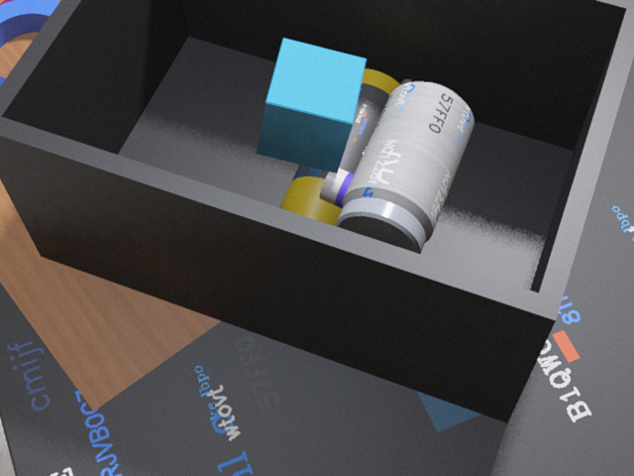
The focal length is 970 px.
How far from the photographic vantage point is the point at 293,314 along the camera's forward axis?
0.67 meters

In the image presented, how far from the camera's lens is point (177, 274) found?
69.1 cm

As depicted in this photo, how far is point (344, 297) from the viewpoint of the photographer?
622 mm

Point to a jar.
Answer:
(408,167)

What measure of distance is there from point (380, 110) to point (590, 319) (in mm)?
226

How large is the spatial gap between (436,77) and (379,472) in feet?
1.06

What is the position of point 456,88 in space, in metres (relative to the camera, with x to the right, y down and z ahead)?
(0.114, -0.123, 0.797)

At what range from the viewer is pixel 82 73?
2.319 feet

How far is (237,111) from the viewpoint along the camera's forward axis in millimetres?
831

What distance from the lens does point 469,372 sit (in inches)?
25.36

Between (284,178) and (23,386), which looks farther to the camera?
(284,178)

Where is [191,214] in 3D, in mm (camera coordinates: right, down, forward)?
(-78, -15, 605)

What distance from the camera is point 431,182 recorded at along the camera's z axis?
626 millimetres

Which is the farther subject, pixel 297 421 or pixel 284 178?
pixel 284 178

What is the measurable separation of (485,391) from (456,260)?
13.0 cm

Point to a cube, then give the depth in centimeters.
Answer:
(310, 105), 64.5 centimeters

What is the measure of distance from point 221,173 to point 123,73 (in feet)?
0.36

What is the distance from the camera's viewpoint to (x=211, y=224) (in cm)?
60.6

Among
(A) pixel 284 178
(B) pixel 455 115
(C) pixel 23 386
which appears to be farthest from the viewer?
(A) pixel 284 178
